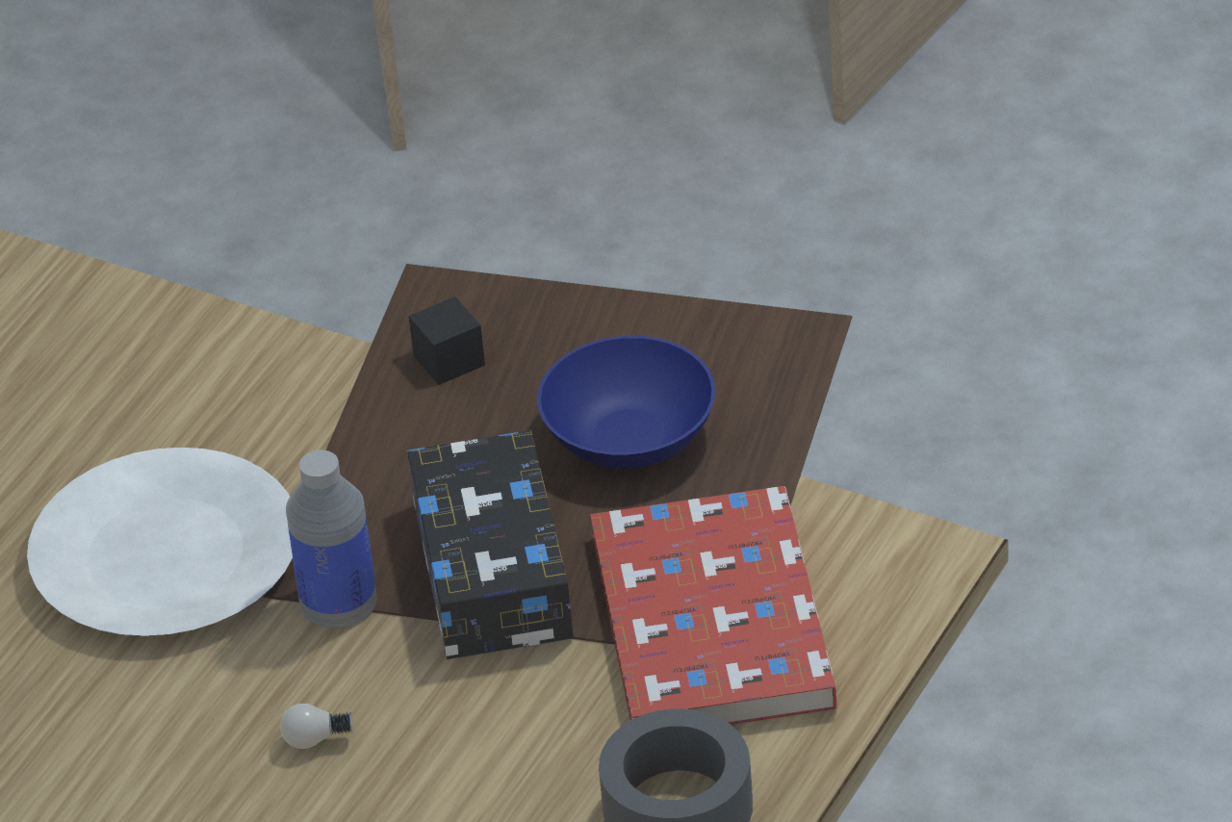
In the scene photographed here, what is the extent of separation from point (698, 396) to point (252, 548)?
1.250ft

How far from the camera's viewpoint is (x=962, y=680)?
4.644 metres

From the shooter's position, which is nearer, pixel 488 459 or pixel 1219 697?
pixel 488 459

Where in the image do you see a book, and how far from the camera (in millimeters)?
(713,607), 3806 millimeters

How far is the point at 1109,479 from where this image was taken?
4.835 m

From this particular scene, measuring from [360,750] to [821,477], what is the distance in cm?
119.4

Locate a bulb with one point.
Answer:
(312,725)

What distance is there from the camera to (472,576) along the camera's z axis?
149.49 inches

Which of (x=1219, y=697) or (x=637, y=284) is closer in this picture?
(x=1219, y=697)

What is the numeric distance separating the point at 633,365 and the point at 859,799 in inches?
26.92

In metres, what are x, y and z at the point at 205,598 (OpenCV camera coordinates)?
(-0.322, 0.147, 3.876)

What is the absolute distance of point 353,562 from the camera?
3.813m

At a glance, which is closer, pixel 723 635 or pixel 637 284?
pixel 723 635

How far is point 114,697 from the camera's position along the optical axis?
3.813m

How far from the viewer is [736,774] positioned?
3.643 meters

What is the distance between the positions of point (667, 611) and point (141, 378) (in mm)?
547

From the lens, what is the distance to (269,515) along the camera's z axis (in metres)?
3.933

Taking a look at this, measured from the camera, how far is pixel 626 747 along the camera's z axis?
367.1 centimetres

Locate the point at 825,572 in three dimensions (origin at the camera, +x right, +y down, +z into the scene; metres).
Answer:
(0.164, 0.126, 3.866)
